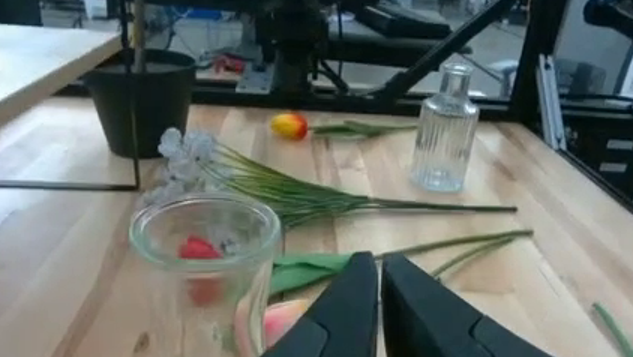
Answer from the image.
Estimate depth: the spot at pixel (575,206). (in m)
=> ~0.502 m
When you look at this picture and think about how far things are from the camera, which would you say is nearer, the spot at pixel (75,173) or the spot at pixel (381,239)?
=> the spot at pixel (381,239)
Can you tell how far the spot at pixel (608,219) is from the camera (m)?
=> ~0.478 m
